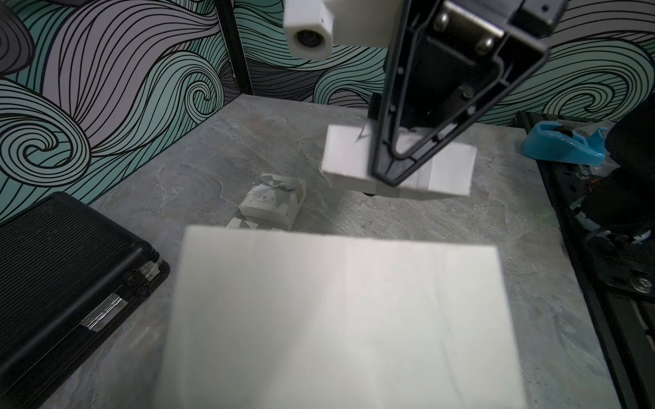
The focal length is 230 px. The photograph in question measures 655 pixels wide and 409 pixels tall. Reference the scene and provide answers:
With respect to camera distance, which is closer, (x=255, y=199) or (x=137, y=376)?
(x=137, y=376)

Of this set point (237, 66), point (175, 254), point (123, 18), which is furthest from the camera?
point (237, 66)

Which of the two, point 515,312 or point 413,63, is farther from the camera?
point 515,312

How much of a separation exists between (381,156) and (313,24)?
0.093 m

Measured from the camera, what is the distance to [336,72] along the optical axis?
59.6cm

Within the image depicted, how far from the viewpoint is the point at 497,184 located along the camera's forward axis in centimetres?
37.3

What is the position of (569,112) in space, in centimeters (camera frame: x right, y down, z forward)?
(53.3, -19.5, 49.6)

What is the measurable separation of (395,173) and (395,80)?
41 mm

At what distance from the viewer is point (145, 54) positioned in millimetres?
462

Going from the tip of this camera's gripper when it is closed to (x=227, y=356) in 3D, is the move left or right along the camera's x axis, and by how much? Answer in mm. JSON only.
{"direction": "left", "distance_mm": 23}

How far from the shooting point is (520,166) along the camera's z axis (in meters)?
0.398

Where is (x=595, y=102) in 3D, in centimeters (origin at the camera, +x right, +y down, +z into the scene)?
(55.9, -20.6, 47.1)

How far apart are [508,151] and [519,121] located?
0.464ft

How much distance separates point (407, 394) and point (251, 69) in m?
0.774

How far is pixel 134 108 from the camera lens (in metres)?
0.465

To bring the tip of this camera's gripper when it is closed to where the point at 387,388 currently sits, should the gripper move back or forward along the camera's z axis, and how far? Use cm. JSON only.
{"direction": "back", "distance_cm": 3.9}

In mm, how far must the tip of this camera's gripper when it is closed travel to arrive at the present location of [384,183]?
71

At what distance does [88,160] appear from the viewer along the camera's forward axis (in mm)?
417

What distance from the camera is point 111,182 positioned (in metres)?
0.454

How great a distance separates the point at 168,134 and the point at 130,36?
0.176m

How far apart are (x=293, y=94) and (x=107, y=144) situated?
1.456 feet

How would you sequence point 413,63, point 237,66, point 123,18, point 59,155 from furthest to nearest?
point 237,66
point 123,18
point 59,155
point 413,63

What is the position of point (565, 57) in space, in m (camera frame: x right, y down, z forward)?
(0.471, -0.276, 0.446)

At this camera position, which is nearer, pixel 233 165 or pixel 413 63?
pixel 413 63

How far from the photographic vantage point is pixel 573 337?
22.7cm

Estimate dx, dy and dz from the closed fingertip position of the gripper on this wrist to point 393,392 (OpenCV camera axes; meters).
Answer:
(0.017, -0.009, -0.040)

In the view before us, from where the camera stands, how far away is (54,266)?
0.240 metres
